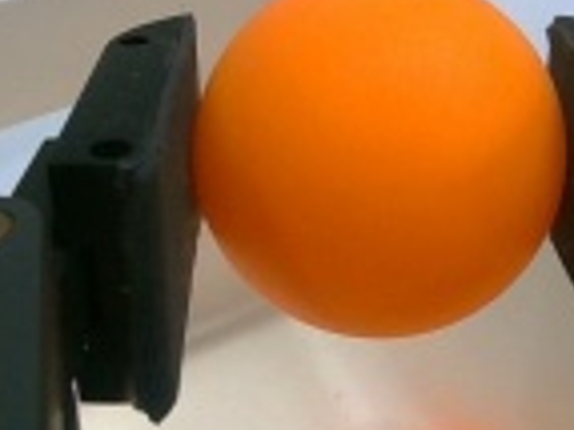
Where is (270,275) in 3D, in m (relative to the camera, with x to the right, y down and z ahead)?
(-0.002, 0.007, 0.102)

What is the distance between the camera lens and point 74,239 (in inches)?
3.28

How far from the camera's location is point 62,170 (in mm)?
81

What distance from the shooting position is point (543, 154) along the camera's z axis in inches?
3.87

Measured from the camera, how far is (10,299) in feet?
0.227

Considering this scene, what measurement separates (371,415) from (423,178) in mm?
198

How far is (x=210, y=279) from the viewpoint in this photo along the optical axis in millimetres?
284

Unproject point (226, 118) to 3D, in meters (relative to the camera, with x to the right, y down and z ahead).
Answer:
(-0.007, -0.011, 0.101)

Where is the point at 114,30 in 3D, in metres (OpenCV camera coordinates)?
(-0.039, -0.043, 0.199)

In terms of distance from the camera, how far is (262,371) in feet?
0.950

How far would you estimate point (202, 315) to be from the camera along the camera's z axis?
0.292 meters

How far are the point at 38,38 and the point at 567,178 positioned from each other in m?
0.131

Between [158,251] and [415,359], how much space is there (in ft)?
0.633

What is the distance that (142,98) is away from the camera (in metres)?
0.092

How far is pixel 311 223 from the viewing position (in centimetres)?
9.5
